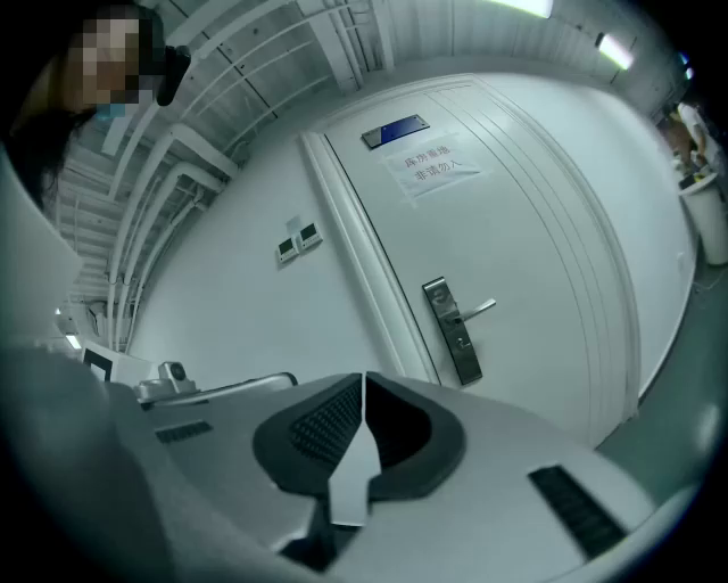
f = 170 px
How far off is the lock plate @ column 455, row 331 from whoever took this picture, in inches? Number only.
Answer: 18.0
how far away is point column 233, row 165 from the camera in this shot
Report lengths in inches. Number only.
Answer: 31.1
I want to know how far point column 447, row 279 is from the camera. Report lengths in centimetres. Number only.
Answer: 48.5
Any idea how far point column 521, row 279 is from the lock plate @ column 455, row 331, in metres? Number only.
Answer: 0.273
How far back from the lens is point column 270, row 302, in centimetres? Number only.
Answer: 63.9
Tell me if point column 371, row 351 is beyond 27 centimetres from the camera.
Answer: Yep
